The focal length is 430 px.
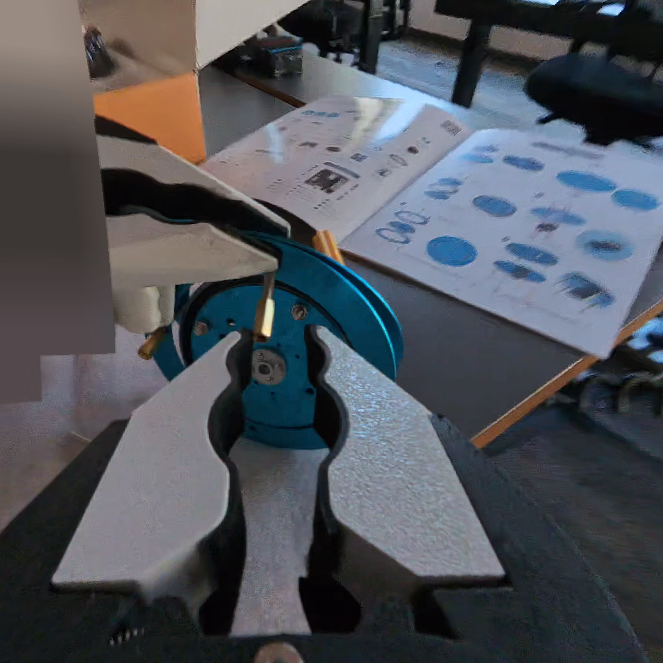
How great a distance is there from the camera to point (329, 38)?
6.584 feet

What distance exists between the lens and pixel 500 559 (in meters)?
0.07

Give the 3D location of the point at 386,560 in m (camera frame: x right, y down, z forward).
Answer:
(0.008, 0.036, 0.064)

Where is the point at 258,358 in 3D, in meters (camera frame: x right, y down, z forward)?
(-0.036, 0.014, 0.198)

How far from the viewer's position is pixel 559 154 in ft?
1.60

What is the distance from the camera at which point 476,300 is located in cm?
33.4

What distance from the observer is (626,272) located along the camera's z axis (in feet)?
1.19

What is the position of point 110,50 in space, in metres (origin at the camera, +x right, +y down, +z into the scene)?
(-0.261, -0.324, 0.510)

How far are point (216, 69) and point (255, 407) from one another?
2.341 feet

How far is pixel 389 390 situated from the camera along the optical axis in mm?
105

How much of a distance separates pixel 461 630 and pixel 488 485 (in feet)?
0.09

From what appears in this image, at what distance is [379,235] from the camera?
0.39m

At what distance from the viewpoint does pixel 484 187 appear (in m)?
0.45

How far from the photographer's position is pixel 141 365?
26.1 cm
